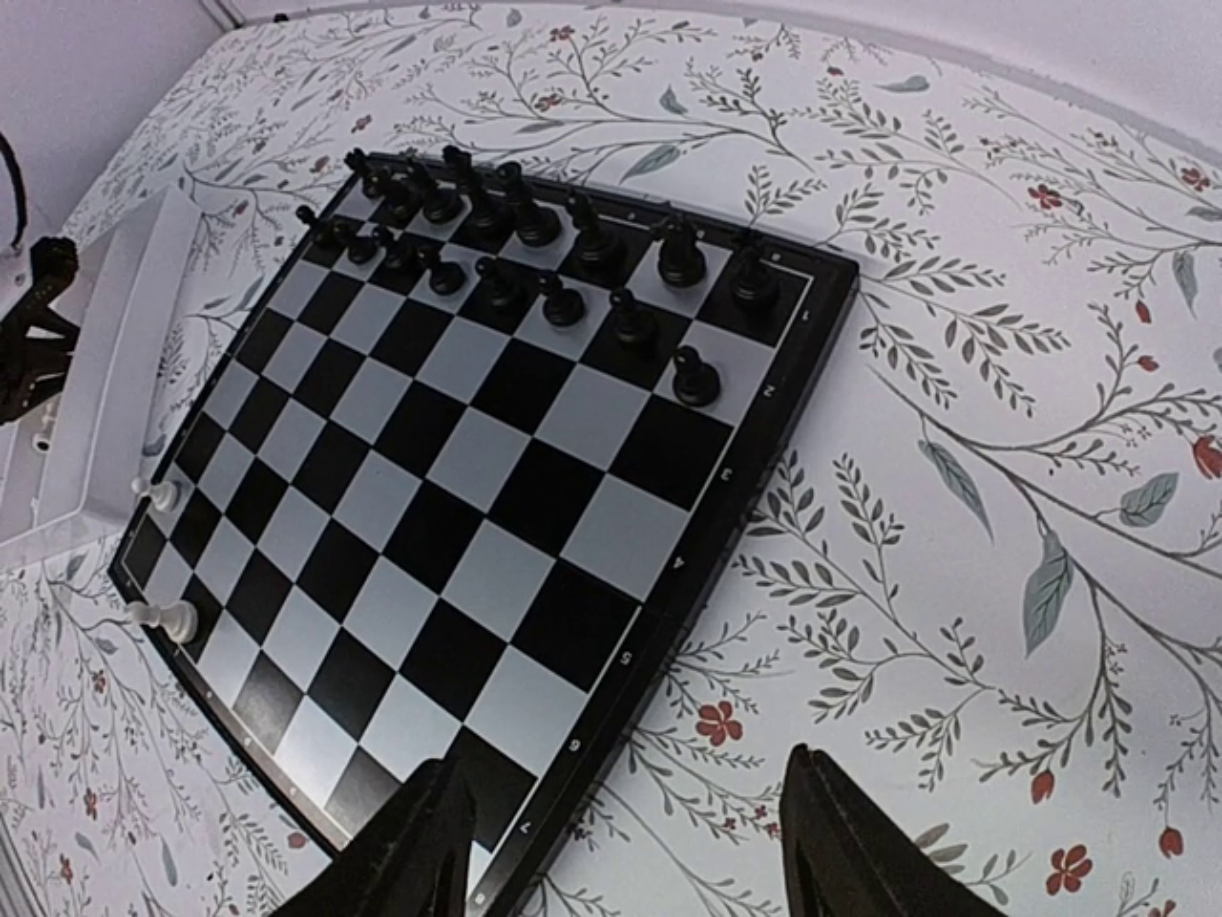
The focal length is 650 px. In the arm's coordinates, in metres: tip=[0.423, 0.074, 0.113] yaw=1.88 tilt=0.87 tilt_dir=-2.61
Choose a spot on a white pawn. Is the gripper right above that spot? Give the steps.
White pawn: pixel (176, 619)
Where the gripper would land: (712, 749)
Offset right in the picture ≈ -0.224 m
Offset up in the picture ≈ 0.041 m
Picture right, in the arm's axes = (cos(yaw), sin(yaw)) = (cos(1.88), sin(1.88)) = (-0.304, 0.953)
Picture up, in the arm's axes = (-sin(yaw), cos(yaw)) = (-0.953, -0.304)
Move = offset right * picture right + offset up * picture up = -0.224 * (-0.304, 0.953) + 0.041 * (-0.953, -0.304) = (0.029, -0.226) m
Goal = tip + move = (0.423, 0.074) + (0.029, -0.226) = (0.452, -0.152) m
Distance to move = sqrt(0.029^2 + (-0.226)^2) = 0.228 m
Lined up (within 0.02 m)? 0.228 >= 0.02, so no
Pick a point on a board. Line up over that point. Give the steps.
Board: pixel (447, 535)
Where the gripper would land: (712, 749)
Offset right in the picture ≈ -0.086 m
Offset up in the picture ≈ 0.074 m
Picture right, in the arm's axes = (cos(yaw), sin(yaw)) = (cos(1.88), sin(1.88)) = (-0.304, 0.953)
Picture up, in the arm's axes = (-sin(yaw), cos(yaw)) = (-0.953, -0.304)
Move = offset right * picture right + offset up * picture up = -0.086 * (-0.304, 0.953) + 0.074 * (-0.953, -0.304) = (-0.044, -0.104) m
Goal = tip + move = (0.423, 0.074) + (-0.044, -0.104) = (0.379, -0.030) m
Distance to move = sqrt((-0.044)^2 + (-0.104)^2) = 0.113 m
Lined up already (within 0.02 m)? 0.113 >= 0.02, so no
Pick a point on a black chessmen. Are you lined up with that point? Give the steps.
Black chessmen: pixel (537, 224)
Where the gripper would land: (712, 749)
Offset right in the picture ≈ -0.052 m
Offset up in the picture ≈ 0.199 m
Picture right, in the arm's axes = (cos(yaw), sin(yaw)) = (cos(1.88), sin(1.88)) = (-0.304, 0.953)
Picture up, in the arm's axes = (-sin(yaw), cos(yaw)) = (-0.953, -0.304)
Move = offset right * picture right + offset up * picture up = -0.052 * (-0.304, 0.953) + 0.199 * (-0.953, -0.304) = (-0.174, -0.110) m
Goal = tip + move = (0.423, 0.074) + (-0.174, -0.110) = (0.249, -0.036) m
Distance to move = sqrt((-0.174)^2 + (-0.110)^2) = 0.206 m
Lined up (within 0.02 m)? 0.206 >= 0.02, so no
